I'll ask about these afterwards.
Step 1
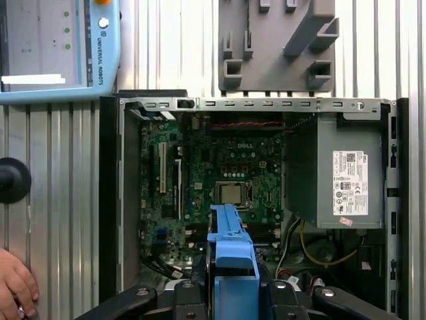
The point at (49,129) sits 47.7 centimetres from the camera.
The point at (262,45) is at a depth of 46.6 centimetres.
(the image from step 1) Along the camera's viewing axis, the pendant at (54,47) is 44.6 centimetres out.
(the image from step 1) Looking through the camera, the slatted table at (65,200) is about 47.6 centimetres away.
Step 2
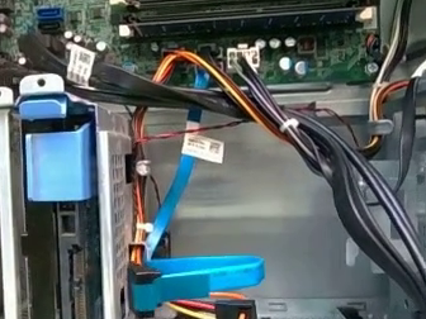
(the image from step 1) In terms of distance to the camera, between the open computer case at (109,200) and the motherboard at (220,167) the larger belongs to the motherboard.
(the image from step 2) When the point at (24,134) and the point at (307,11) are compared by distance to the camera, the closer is the point at (24,134).
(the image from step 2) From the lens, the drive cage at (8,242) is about 18.6 centimetres away.
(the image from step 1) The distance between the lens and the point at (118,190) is 30.6 centimetres.
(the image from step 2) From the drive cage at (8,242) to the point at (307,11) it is 20.5 centimetres.
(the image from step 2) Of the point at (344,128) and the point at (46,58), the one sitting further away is the point at (344,128).
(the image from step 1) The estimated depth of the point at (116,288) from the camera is 30.3 centimetres.
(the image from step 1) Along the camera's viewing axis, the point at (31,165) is 47.6 centimetres out.
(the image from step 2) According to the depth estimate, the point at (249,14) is 31.9 centimetres from the camera.
